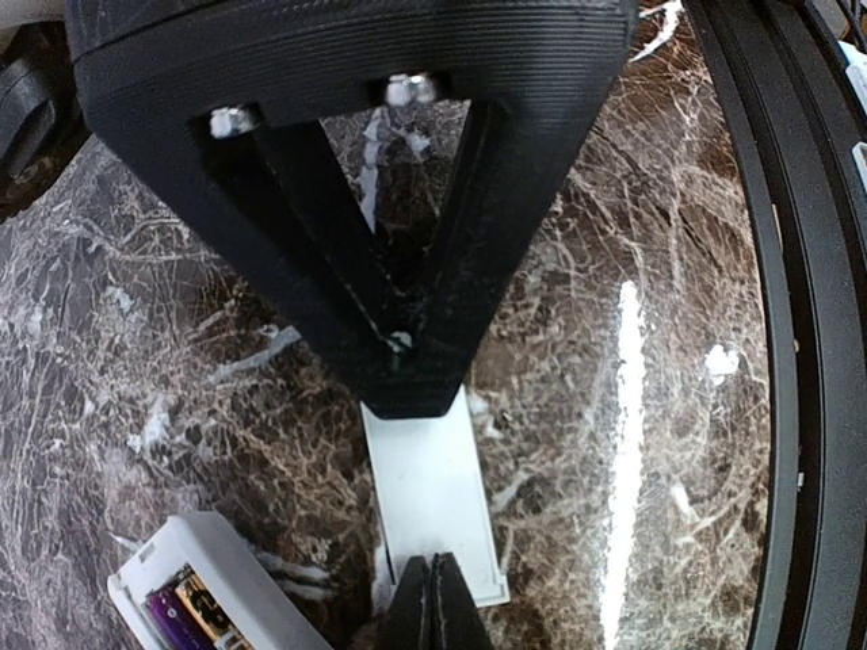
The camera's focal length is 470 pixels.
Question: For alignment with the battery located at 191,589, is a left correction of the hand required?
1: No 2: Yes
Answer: 2

